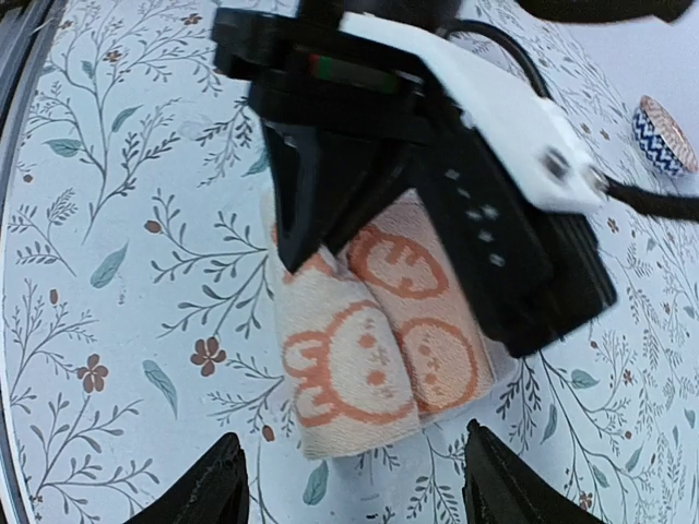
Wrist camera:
The camera is separated from the point at (582, 432) by 206 mm.
The point at (166, 162) has a depth from the camera of 203 mm.
In this image, the depth of the point at (381, 224) is roughly 204 mm.
The point at (335, 15) is at a depth of 98 mm.
The distance between the lens and the point at (605, 109) is 386 mm.
From where the picture was taken, the point at (60, 472) is about 126 mm away.
Seen from the camera, the point at (259, 400) lies at a depth of 170 mm.
